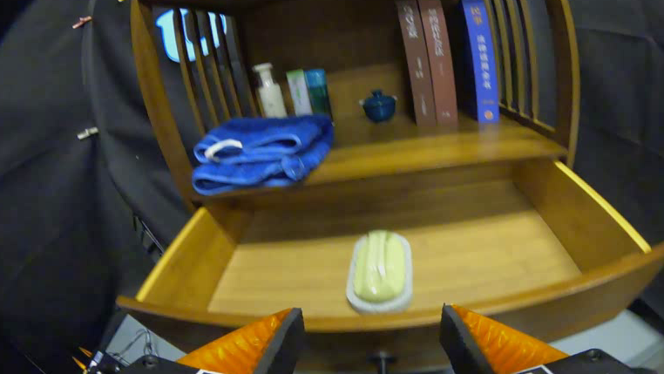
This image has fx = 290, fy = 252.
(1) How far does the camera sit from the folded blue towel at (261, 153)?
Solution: About 367 mm
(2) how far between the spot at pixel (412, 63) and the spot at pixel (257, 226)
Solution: About 425 mm
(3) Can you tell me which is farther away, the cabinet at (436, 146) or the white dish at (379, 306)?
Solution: The cabinet
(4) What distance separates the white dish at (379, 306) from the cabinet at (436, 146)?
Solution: About 255 mm
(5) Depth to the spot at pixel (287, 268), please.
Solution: About 386 mm
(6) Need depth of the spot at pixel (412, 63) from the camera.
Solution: About 428 mm
